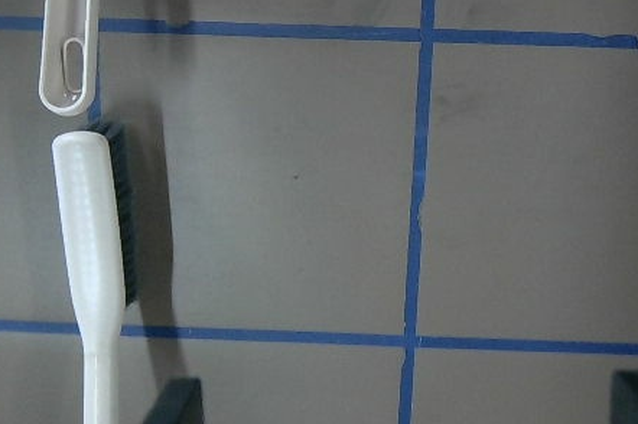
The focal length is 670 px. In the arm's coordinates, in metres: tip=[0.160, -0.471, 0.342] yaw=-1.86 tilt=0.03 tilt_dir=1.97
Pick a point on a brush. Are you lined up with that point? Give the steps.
Brush: pixel (88, 157)
Spot straight below the gripper: (382, 173)
Offset right in the image ~ -0.200 m
Offset up in the image ~ 0.022 m
Image right, in the arm's axes = (cos(yaw), sin(yaw)) = (cos(-1.86), sin(-1.86)) = (-0.285, -0.958)
Image up, in the arm's axes = (-sin(yaw), cos(yaw)) = (0.958, -0.285)
Move = offset right * image right + offset up * image up = -0.200 * (-0.285, -0.958) + 0.022 * (0.958, -0.285) = (0.078, 0.185) m
New position = tip + move = (0.160, -0.471) + (0.078, 0.185) = (0.238, -0.286) m
Length of the move = sqrt(0.078**2 + 0.185**2) = 0.201 m
Lined up (within 0.02 m)? 0.201 >= 0.02, so no
